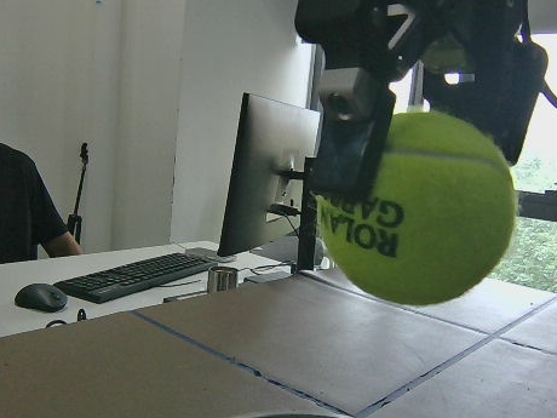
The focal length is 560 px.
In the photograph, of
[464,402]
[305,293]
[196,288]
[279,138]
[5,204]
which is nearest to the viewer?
[464,402]

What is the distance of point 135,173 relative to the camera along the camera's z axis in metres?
2.61

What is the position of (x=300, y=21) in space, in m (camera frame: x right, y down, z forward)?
(0.009, -0.077, 0.235)

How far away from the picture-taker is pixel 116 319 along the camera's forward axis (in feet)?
2.60

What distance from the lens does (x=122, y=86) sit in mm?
2602

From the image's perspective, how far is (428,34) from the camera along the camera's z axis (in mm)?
242

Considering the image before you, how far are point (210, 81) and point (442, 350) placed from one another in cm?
198.8

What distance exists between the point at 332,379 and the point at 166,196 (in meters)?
1.94

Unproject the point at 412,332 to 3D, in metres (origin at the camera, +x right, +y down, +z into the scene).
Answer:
(0.205, 0.190, 0.862)

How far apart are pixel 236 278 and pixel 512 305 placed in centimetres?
52.7

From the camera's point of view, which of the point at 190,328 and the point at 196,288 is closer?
the point at 190,328

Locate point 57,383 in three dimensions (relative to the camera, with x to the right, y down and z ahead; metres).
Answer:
(-0.233, 0.184, 0.586)

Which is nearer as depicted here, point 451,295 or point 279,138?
point 451,295

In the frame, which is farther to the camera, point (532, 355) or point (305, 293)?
point (305, 293)

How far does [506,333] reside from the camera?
901mm

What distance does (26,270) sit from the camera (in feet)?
4.39

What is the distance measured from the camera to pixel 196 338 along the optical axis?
0.75m

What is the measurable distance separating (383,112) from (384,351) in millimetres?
590

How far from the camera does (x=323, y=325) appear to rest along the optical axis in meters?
0.85

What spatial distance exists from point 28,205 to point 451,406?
1303 millimetres

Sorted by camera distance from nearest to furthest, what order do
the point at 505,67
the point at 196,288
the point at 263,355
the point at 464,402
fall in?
the point at 505,67 < the point at 464,402 < the point at 263,355 < the point at 196,288

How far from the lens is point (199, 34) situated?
8.037 feet

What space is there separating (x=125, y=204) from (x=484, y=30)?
2528 millimetres
